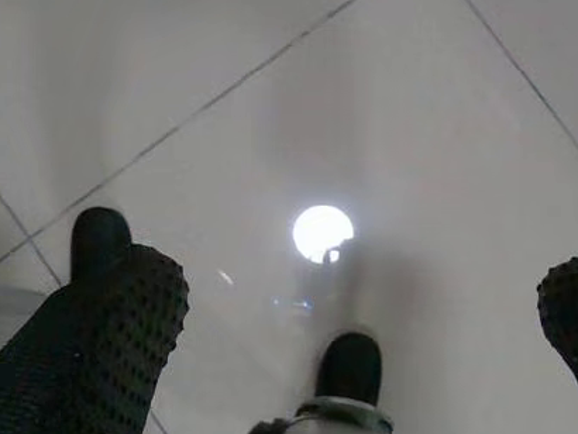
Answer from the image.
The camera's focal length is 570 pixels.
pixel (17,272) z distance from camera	631 millimetres
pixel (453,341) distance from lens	593 millimetres
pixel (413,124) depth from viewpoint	602 millimetres
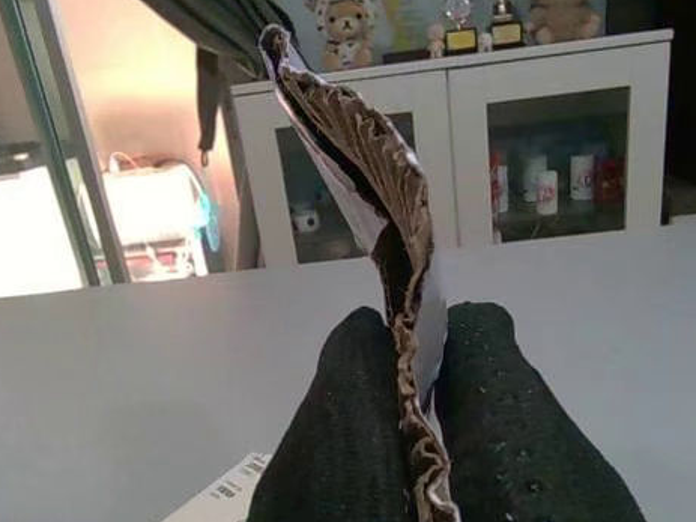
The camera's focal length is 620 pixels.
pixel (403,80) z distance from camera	965 millimetres
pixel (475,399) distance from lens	67 millimetres
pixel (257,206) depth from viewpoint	1027 millimetres
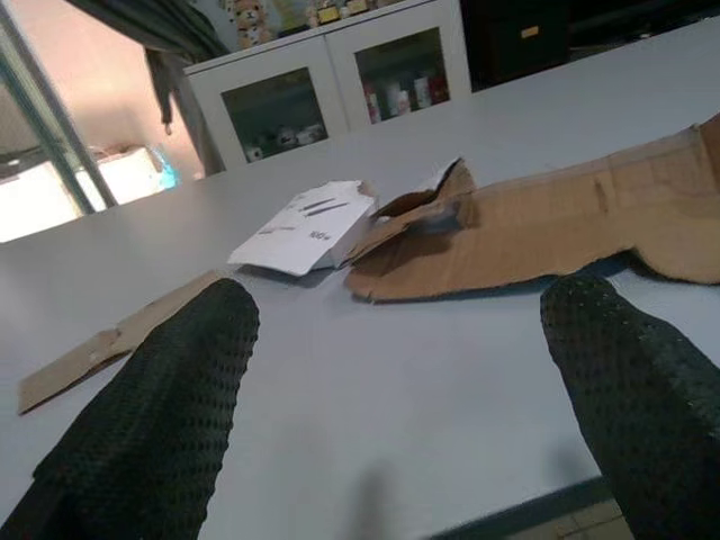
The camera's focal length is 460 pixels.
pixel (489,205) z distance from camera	347 millimetres
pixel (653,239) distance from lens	252 millimetres
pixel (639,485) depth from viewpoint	68 millimetres
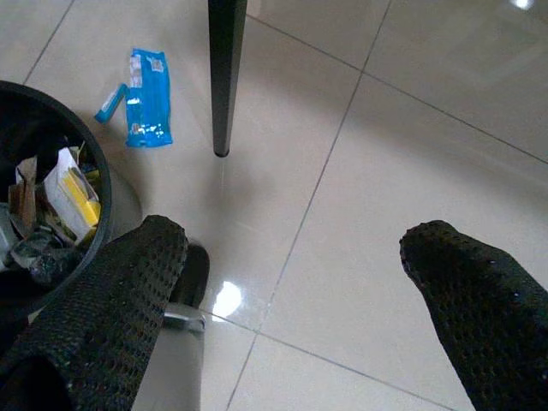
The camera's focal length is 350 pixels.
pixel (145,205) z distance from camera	596 millimetres
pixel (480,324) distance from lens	70 millimetres
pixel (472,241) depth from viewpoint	82 millimetres
